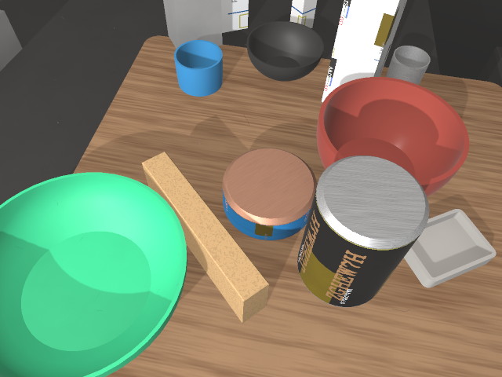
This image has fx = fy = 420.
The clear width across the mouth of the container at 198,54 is 4.9 cm.
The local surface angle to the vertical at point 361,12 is 0°.
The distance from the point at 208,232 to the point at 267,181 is 7.8 cm.
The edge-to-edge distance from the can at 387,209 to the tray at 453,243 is 2.1 cm.
